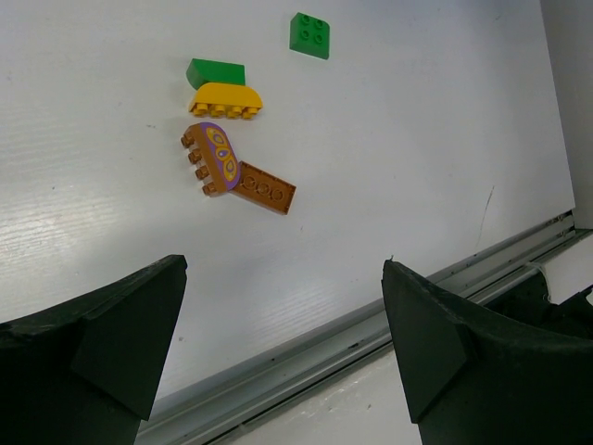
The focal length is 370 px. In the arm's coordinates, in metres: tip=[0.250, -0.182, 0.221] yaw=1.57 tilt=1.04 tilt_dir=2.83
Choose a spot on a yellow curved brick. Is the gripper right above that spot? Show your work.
Yellow curved brick: at (219, 99)
Where the gripper would land: (183, 258)
Error right in the image ≈ 0.018 m
Error up in the image ≈ 0.141 m
Image right, in the arm's axes = (cos(yaw), sin(yaw)) = (cos(1.57), sin(1.57)) = (0.001, 1.000)
Image up, in the arm's axes = (-sin(yaw), cos(yaw)) = (-1.000, 0.001)
Move = error right × image right + error up × image up = 0.018 × (0.001, 1.000) + 0.141 × (-1.000, 0.001) = (-0.141, 0.018) m
Target = tip + move = (0.250, -0.182) + (-0.141, 0.018) = (0.109, -0.164) m
Length of the move = √((-0.141)² + 0.018²) = 0.142 m
Lined up (within 0.02 m)? 0.142 ≥ 0.02, so no
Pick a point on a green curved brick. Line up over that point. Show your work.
Green curved brick: at (202, 71)
Where the gripper would land: (183, 258)
Error right in the image ≈ 0.003 m
Error up in the image ≈ 0.163 m
Image right, in the arm's axes = (cos(yaw), sin(yaw)) = (cos(1.57), sin(1.57)) = (0.001, 1.000)
Image up, in the arm's axes = (-sin(yaw), cos(yaw)) = (-1.000, 0.001)
Move = error right × image right + error up × image up = 0.003 × (0.001, 1.000) + 0.163 × (-1.000, 0.001) = (-0.163, 0.003) m
Target = tip + move = (0.250, -0.182) + (-0.163, 0.003) = (0.087, -0.179) m
Length of the move = √((-0.163)² + 0.003²) = 0.163 m
Lined up already (within 0.02 m)? 0.163 ≥ 0.02, so no
